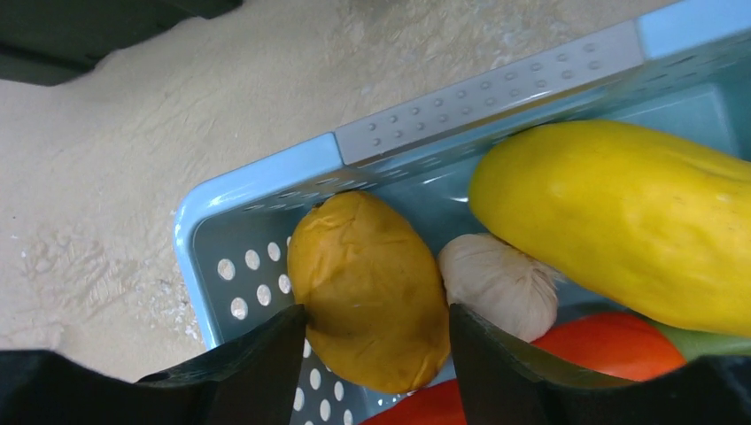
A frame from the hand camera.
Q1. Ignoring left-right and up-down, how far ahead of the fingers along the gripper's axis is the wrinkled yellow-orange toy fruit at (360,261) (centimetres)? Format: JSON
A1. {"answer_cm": 1.1}

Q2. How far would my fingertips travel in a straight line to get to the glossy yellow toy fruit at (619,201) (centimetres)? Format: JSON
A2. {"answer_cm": 9.0}

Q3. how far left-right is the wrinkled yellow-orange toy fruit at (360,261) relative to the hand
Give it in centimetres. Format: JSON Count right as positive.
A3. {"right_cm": -0.6}

